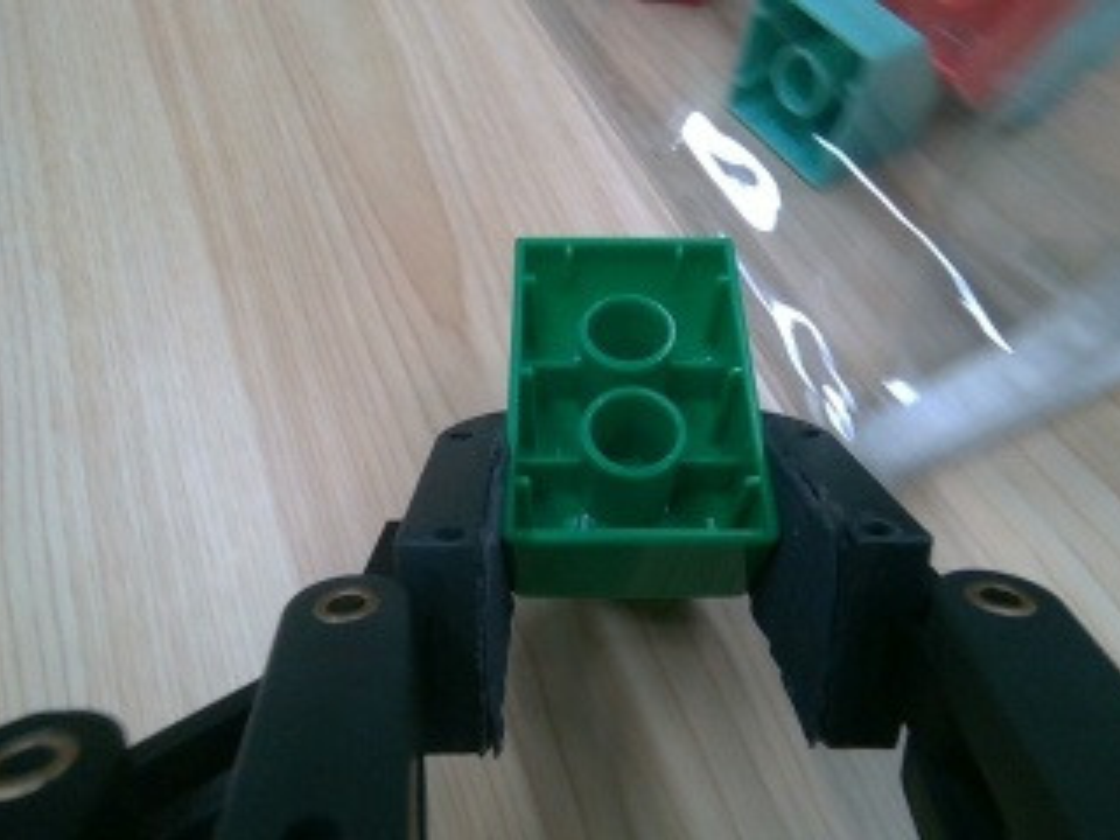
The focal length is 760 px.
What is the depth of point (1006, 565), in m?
0.123
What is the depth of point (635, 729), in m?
0.109
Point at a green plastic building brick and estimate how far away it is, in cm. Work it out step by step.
Pixel: (677, 491)
Edge pixels: (640, 239), (640, 596)
Size in pixels = 596 − 239 = 357 px
Physical size ≈ 4.4 cm
Depth = focal length × physical size / size in pixels = 760 × 4.4 / 357 = 9.4 cm
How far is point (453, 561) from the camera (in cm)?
6.8
